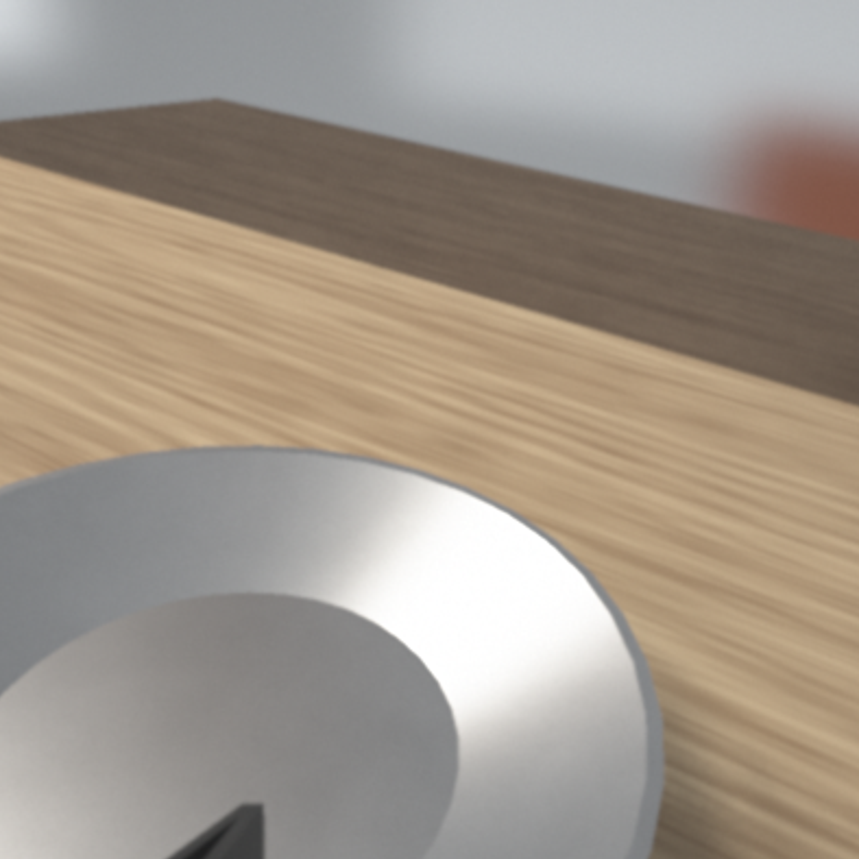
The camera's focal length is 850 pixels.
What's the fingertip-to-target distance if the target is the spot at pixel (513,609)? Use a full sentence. Measured at the fingertips, my distance to the spot at pixel (513,609) is 9.0 centimeters.
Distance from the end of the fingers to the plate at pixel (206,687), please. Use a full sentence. Measured at the fingertips, my distance to the plate is 10.3 centimeters.
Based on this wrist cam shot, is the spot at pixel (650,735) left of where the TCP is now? No.
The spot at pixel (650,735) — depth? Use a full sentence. From the look of it, the spot at pixel (650,735) is 15.0 centimeters from the camera.
